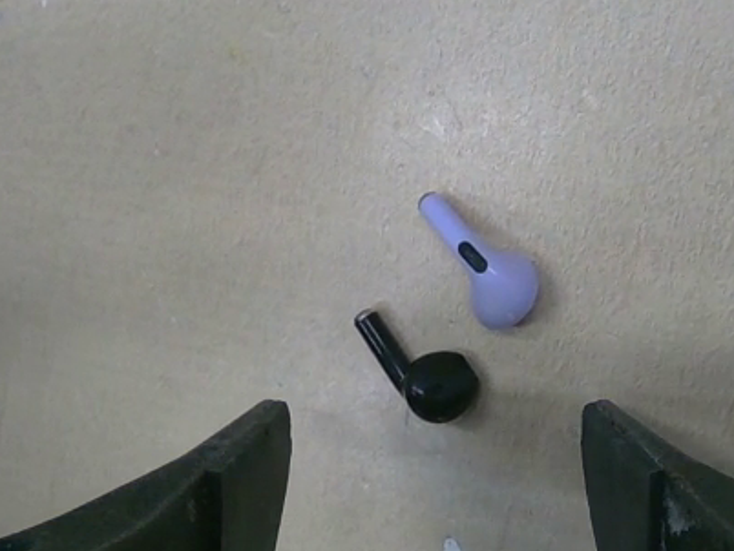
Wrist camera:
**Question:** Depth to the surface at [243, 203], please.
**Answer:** Looks like 18.3cm.

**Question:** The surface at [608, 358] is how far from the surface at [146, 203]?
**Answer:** Roughly 12.6cm in a straight line.

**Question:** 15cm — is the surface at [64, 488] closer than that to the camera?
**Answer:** No

